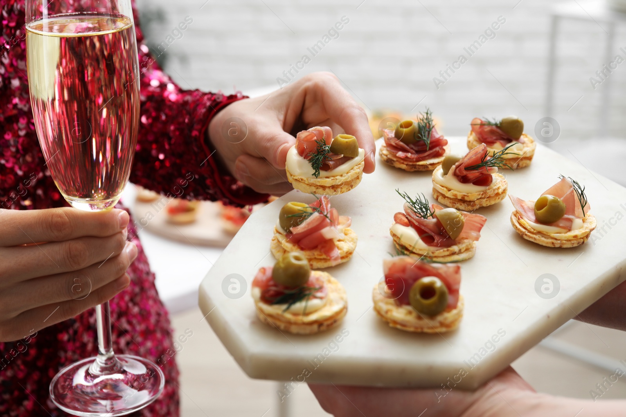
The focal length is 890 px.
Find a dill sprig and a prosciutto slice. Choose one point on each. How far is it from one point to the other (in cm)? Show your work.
Dill sprig: at (296, 296), depth ≈ 48.3 cm
Prosciutto slice: at (437, 229), depth ≈ 55.4 cm
Difference in the image plane ≈ 9.3 cm
Depth difference = 55.4 - 48.3 = 7.1 cm
Total distance = √(difference in the image plane² + depth difference²) = √(9.3² + 7.1²) = 11.7 cm
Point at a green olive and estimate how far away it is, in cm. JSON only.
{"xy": [429, 296], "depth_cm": 48.0}
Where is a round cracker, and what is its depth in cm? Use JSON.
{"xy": [412, 316], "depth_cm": 47.9}
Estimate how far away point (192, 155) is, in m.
0.661
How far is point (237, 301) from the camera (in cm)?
49.9
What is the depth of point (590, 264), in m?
0.545
